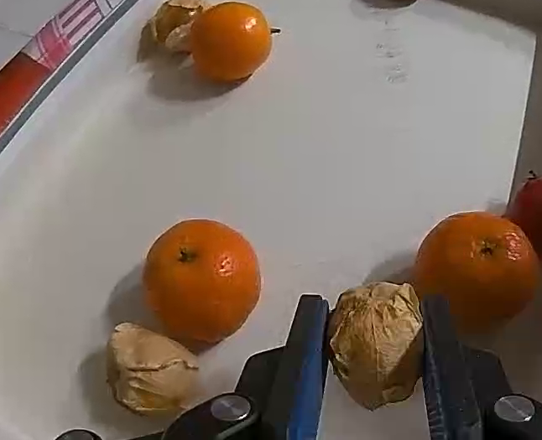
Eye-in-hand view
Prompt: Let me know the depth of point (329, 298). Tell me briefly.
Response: Point (329, 298) appears at a camera distance of 17.2 cm.

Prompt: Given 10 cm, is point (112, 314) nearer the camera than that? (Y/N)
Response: N

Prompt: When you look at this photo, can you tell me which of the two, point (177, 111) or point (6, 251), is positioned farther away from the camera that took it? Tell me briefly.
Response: Of the two, point (177, 111) and point (6, 251), the farther is point (177, 111).

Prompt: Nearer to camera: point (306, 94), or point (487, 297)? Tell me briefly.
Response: Between point (487, 297) and point (306, 94), the nearer to the camera turns out to be point (487, 297).

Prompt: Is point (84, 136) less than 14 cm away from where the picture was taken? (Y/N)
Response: N

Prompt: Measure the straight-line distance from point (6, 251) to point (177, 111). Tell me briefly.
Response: Point (177, 111) lies at a distance from point (6, 251) of about 9.6 cm.

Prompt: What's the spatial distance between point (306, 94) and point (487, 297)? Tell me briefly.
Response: Going straight from point (306, 94) to point (487, 297) covers 12.3 cm.

